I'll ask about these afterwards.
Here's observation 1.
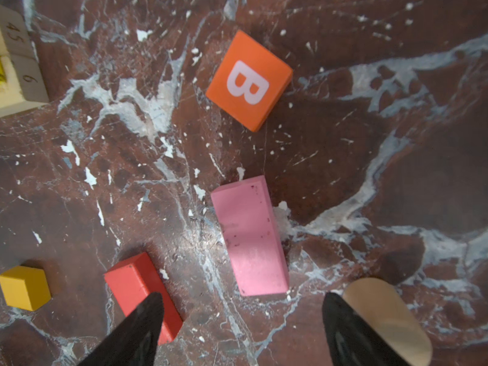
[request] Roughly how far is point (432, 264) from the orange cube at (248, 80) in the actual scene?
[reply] 128 mm
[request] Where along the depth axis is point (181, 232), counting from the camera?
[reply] 138 mm
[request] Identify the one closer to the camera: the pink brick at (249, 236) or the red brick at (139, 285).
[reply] the pink brick
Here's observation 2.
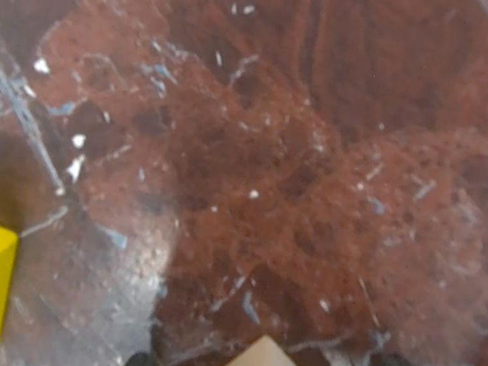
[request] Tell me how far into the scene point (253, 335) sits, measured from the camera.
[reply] 103 mm
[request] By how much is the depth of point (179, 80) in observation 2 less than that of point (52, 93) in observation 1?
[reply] 47 mm
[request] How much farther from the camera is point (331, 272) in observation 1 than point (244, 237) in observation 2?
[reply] 26 mm
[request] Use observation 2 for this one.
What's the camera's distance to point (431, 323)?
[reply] 98 mm
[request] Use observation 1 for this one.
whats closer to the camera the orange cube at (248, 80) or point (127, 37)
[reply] the orange cube at (248, 80)
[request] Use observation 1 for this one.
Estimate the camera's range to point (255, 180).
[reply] 106 mm
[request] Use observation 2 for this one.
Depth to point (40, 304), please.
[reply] 106 mm
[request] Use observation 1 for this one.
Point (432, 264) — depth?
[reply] 109 mm
